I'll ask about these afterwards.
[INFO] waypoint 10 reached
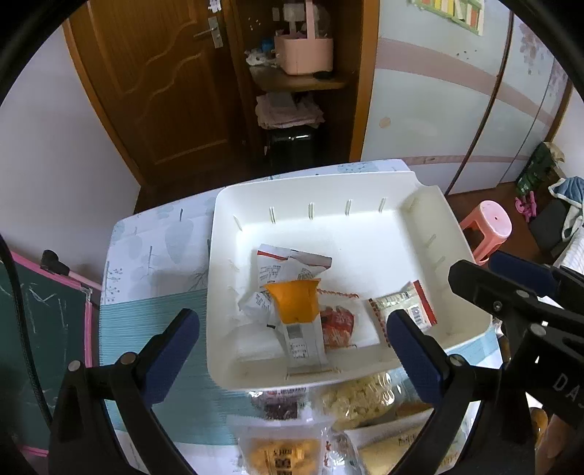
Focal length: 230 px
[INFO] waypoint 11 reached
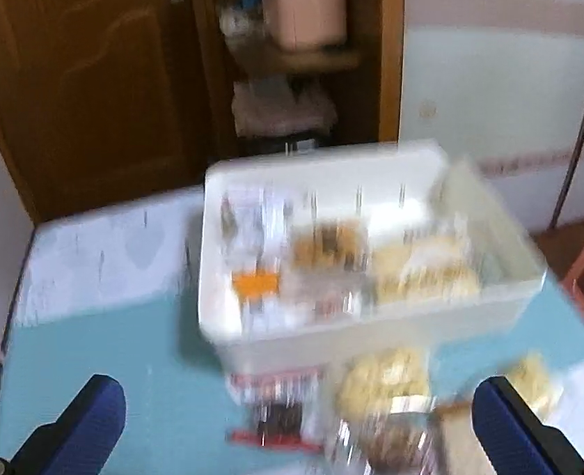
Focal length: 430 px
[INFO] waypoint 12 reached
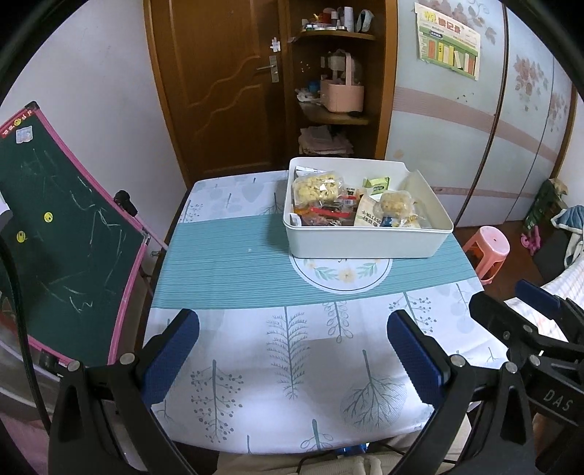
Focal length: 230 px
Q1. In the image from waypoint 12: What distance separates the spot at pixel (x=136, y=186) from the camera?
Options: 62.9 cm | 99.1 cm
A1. 99.1 cm

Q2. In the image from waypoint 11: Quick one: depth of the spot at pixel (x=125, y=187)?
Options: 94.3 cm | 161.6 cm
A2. 161.6 cm

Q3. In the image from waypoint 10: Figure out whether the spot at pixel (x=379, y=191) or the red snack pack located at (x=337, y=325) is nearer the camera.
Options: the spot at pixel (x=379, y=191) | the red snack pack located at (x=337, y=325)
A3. the red snack pack located at (x=337, y=325)

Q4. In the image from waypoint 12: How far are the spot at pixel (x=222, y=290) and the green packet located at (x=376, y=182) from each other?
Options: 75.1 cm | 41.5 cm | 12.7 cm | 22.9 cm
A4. 41.5 cm

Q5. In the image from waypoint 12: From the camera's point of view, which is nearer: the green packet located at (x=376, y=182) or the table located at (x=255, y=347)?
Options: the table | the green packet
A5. the table

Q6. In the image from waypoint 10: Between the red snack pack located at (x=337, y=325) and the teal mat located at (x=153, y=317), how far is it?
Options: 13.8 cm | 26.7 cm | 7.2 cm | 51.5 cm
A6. 26.7 cm

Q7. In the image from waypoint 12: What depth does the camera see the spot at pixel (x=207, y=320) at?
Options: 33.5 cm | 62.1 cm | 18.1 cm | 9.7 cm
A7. 33.5 cm

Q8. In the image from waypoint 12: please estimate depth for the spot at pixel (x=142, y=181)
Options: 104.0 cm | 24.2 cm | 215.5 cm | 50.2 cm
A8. 104.0 cm

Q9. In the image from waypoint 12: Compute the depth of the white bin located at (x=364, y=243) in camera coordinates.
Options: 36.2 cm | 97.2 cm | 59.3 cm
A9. 36.2 cm

